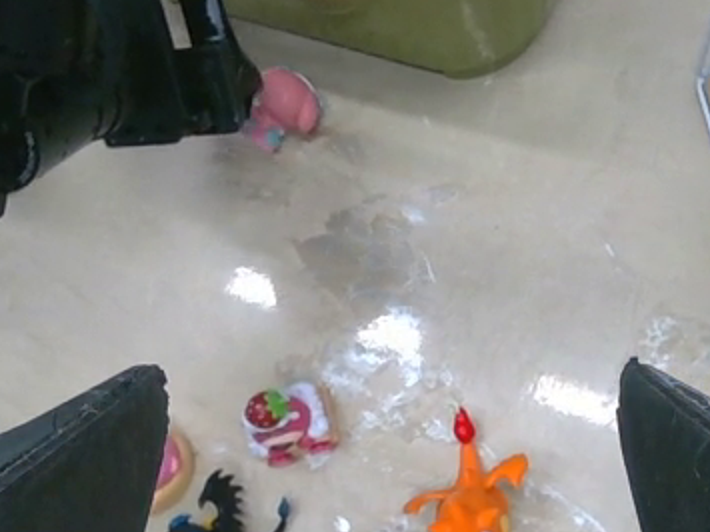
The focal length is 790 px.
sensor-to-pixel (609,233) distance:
488 millimetres
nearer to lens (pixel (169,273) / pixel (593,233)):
pixel (593,233)
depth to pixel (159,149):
601 millimetres
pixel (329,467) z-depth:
494 millimetres
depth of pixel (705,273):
464 millimetres
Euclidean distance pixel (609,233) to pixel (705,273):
62 millimetres
